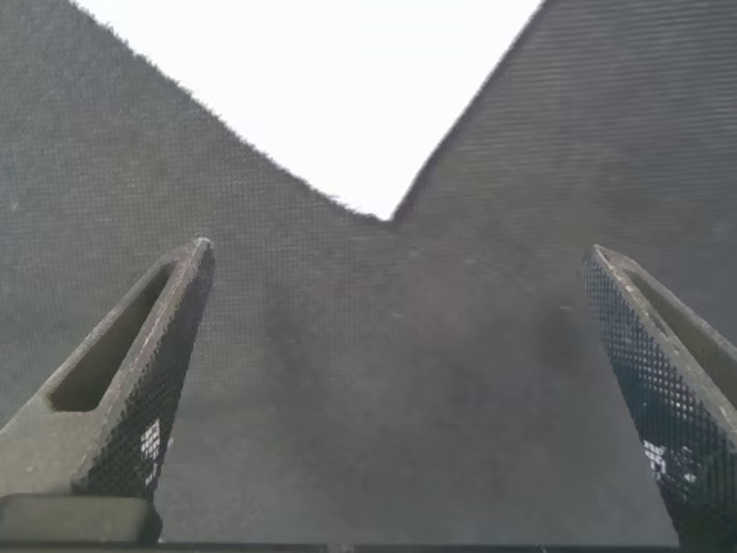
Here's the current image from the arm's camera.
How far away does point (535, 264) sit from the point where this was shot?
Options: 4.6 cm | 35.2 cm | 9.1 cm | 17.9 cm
17.9 cm

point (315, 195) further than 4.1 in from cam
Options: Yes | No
Yes

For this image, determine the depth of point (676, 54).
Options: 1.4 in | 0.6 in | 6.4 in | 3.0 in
6.4 in

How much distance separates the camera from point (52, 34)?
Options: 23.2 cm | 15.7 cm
15.7 cm

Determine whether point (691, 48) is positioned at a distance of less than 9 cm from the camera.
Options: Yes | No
No

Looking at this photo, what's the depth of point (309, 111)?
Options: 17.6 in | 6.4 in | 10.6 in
6.4 in

